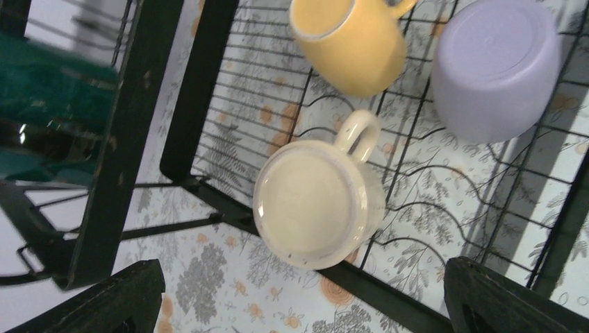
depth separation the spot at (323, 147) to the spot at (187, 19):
26 cm
